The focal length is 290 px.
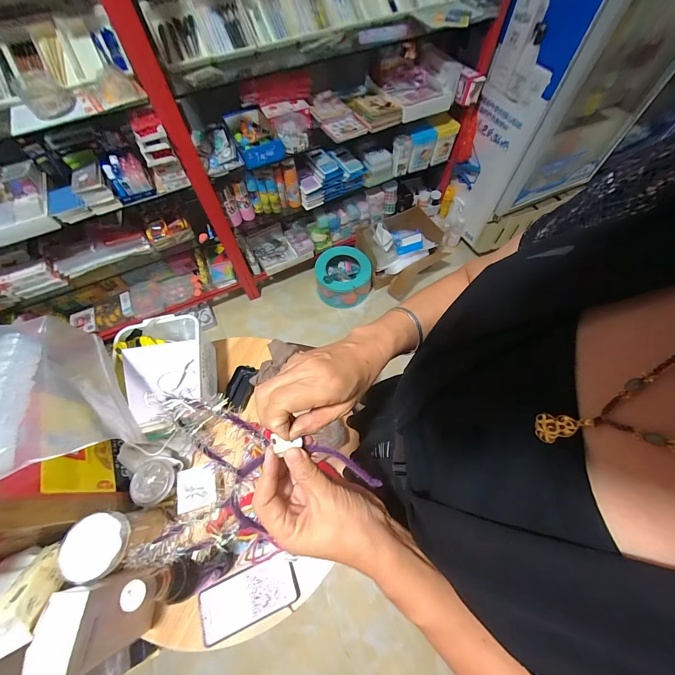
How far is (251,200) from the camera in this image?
3.917 ft

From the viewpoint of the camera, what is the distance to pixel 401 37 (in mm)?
1042

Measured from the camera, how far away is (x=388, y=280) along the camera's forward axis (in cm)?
156.8

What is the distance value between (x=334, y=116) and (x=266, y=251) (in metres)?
0.65

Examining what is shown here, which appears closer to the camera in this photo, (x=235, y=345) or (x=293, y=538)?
(x=293, y=538)

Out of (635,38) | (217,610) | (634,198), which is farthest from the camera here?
(635,38)

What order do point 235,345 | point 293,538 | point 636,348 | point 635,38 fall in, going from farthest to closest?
point 635,38, point 235,345, point 293,538, point 636,348

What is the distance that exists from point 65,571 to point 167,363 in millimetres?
341

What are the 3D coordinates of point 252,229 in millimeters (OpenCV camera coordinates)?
(-408, -523, 1412)

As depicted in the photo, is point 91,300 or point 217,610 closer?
point 217,610

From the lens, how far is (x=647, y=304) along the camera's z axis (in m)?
0.15

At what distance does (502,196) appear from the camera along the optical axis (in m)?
1.45

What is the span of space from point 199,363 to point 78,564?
1.137ft

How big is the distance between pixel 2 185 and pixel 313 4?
3.576 ft

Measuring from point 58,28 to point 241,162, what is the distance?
0.51 m

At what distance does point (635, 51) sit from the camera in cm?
104.8

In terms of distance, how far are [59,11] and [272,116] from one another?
1.966ft

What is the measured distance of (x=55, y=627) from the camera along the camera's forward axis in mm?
362

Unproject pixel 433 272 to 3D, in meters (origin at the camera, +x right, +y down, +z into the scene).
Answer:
(0.533, -0.358, 1.623)

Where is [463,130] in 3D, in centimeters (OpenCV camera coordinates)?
(57.9, -95.6, 134.9)

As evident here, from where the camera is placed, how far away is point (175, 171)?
941 mm

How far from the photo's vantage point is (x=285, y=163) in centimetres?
112.1

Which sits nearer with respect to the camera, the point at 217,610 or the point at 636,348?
the point at 636,348
